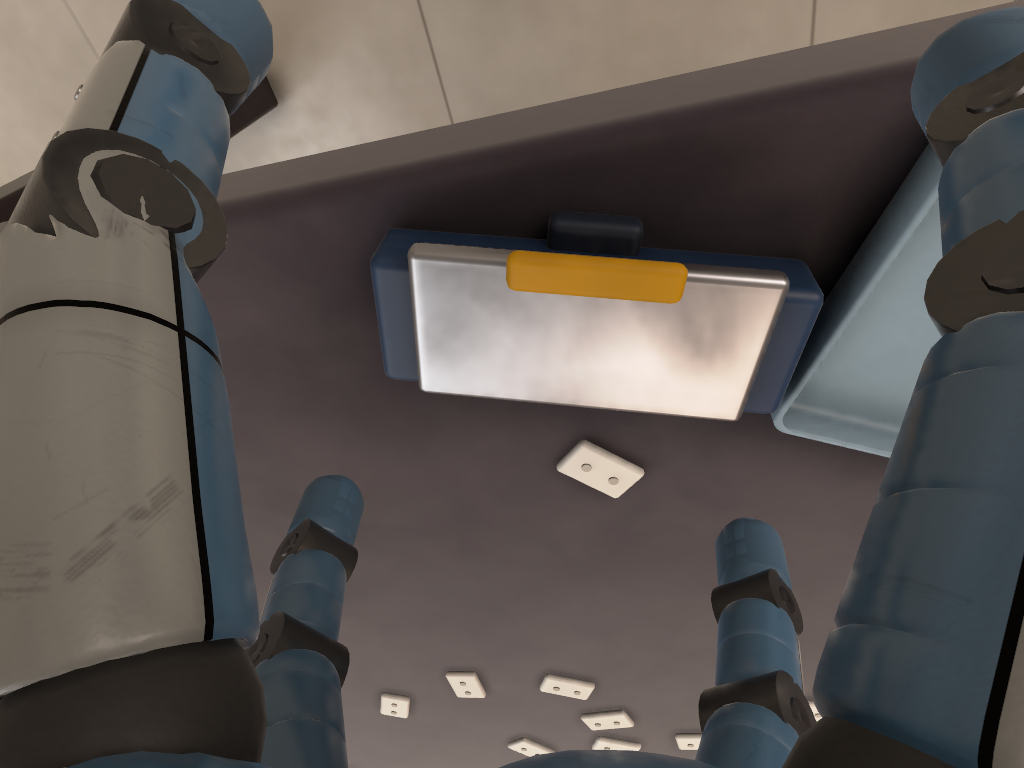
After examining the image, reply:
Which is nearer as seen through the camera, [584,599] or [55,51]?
[584,599]

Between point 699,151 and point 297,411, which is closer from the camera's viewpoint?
point 699,151

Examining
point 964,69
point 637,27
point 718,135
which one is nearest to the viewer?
point 964,69

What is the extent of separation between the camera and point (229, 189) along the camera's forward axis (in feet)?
0.727

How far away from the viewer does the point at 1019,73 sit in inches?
2.91

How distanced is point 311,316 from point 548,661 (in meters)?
0.279

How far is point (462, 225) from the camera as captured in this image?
201 millimetres

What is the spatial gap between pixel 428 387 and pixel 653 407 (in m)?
0.076

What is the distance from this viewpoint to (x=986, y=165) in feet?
0.224

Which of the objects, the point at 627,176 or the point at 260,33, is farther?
the point at 627,176

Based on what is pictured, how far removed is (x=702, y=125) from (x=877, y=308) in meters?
0.088

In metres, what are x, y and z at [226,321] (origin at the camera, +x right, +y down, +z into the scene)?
(-0.114, -0.025, 0.238)

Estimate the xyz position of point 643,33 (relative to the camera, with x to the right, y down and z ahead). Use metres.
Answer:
(0.175, -0.468, 0.797)

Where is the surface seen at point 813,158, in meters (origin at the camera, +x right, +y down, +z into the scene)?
(0.088, -0.066, 0.175)

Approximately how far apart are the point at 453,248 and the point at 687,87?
9.2cm

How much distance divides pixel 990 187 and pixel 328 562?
14.5 cm

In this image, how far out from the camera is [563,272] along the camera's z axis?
164mm

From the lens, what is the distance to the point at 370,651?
40.8 centimetres

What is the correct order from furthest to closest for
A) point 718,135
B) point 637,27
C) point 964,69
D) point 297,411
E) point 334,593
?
point 637,27
point 297,411
point 718,135
point 334,593
point 964,69

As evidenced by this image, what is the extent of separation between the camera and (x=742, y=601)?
14.5cm

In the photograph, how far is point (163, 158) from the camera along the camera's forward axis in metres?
0.067

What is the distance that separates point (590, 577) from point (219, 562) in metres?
0.297

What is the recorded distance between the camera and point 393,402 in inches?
10.10
